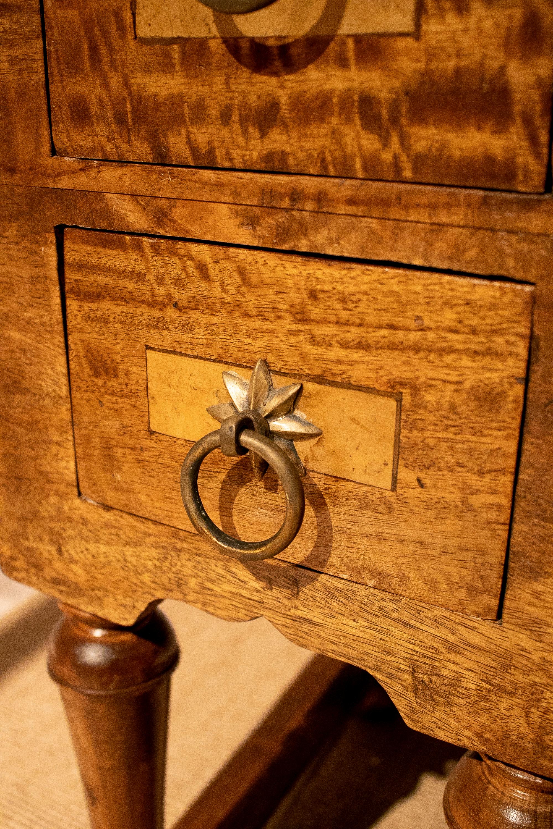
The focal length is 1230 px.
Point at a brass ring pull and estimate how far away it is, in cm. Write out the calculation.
Pixel: (234, 447)
Endpoints: (227, 419), (260, 558)
Size in pixels = √((260 − 227)² + (558 − 419)²) = 143 px
Actual size ≈ 6.6 cm
Depth = focal length × actual size ÷ size in pixels = 1230 × 6.6 ÷ 143 = 56.8 cm
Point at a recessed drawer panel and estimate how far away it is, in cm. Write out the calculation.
Pixel: (353, 385)
Endpoints: (68, 316), (512, 475)
Size in pixels = √((512 − 68)² + (475 − 316)²) = 472 px
Actual size ≈ 22.1 cm
Depth = focal length × actual size ÷ size in pixels = 1230 × 22.1 ÷ 472 = 57.6 cm
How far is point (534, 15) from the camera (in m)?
0.483
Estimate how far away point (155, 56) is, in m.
0.571
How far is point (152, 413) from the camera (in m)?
0.637
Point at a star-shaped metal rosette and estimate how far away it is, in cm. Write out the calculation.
Pixel: (270, 410)
Endpoints: (230, 371), (304, 474)
Size in pixels = √((304 − 230)² + (474 − 371)²) = 127 px
Actual size ≈ 6.1 cm
Depth = focal length × actual size ÷ size in pixels = 1230 × 6.1 ÷ 127 = 59.1 cm
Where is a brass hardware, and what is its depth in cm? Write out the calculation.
Pixel: (265, 446)
Endpoints: (237, 557), (265, 363)
Size in pixels = √((265 − 237)² + (557 − 363)²) = 196 px
Actual size ≈ 9.3 cm
Depth = focal length × actual size ÷ size in pixels = 1230 × 9.3 ÷ 196 = 58.4 cm
